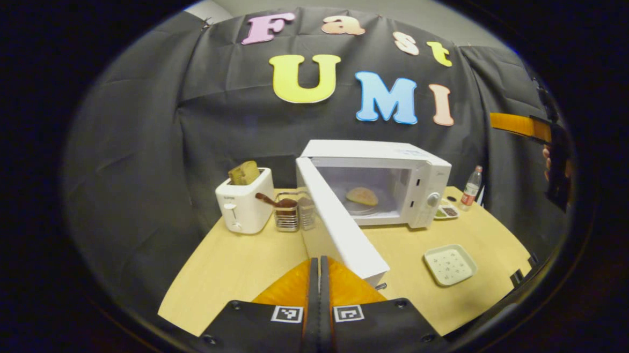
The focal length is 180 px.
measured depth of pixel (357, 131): 82.9 cm.
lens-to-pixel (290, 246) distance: 46.8 cm.
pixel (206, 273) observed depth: 31.9 cm.
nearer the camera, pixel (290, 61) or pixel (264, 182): Pixel (264, 182).
